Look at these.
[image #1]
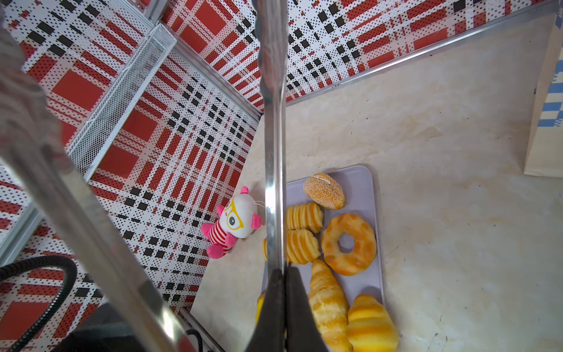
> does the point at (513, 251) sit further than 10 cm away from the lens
Yes.
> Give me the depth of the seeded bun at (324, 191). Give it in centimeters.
41.2 cm.
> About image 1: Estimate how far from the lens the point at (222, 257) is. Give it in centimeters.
61.7 cm.
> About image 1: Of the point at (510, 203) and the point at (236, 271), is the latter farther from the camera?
Yes.
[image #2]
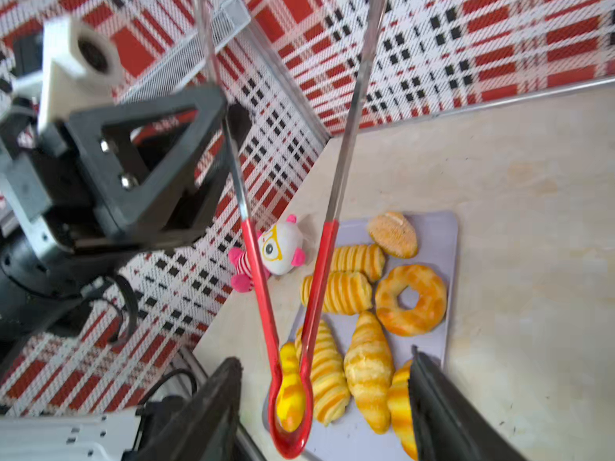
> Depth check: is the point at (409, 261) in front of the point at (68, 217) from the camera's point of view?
No.
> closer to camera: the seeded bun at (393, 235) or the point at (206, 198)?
The point at (206, 198).
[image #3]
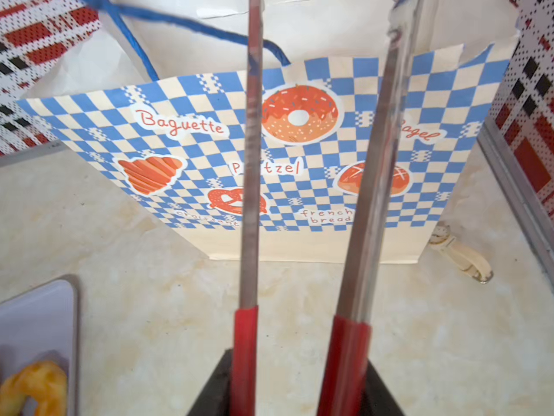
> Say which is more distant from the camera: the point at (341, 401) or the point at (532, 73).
The point at (532, 73).
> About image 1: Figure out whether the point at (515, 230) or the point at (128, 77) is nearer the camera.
The point at (515, 230).
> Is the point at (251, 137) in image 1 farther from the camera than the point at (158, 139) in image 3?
Yes.
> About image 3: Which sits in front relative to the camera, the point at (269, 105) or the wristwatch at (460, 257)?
The point at (269, 105).
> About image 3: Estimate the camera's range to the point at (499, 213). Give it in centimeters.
34.6 cm.
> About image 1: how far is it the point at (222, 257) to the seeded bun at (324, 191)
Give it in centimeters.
40.7 cm.
